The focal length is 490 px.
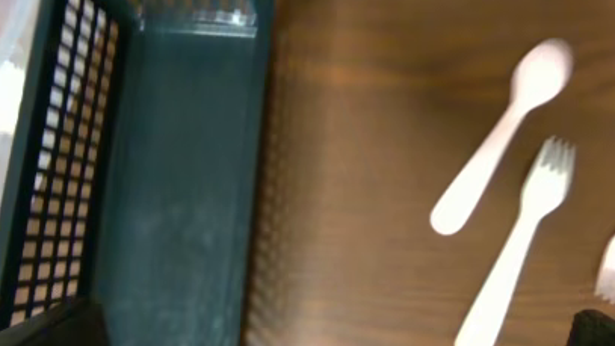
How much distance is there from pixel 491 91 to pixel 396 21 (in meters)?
0.085

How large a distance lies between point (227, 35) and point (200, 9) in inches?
1.01

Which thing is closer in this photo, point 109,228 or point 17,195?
point 17,195

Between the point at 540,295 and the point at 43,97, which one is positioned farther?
the point at 540,295

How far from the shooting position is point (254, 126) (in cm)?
28.5

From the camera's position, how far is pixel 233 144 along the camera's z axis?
34.5 cm

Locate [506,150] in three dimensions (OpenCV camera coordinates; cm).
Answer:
(13.9, -1.6, 33.4)

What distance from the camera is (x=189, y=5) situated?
339mm

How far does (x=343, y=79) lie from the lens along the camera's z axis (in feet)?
1.146

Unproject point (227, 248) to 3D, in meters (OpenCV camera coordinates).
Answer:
(-0.053, 0.051, 0.335)

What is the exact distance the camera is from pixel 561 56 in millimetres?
339

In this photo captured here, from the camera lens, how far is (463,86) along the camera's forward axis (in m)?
0.343

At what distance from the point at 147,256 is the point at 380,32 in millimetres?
226

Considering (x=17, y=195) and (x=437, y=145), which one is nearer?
(x=17, y=195)

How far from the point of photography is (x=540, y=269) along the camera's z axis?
322 millimetres

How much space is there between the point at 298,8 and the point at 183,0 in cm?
8.1

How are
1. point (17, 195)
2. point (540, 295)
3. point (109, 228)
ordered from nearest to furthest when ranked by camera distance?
point (17, 195) → point (540, 295) → point (109, 228)

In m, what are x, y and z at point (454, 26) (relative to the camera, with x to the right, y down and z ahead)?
(0.107, -0.107, 0.350)

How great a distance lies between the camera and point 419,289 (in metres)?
0.326

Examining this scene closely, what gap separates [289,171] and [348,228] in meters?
0.057

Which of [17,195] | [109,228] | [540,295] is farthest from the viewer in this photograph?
[109,228]

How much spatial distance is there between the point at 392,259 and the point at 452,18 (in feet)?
0.587

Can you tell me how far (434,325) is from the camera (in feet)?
1.055
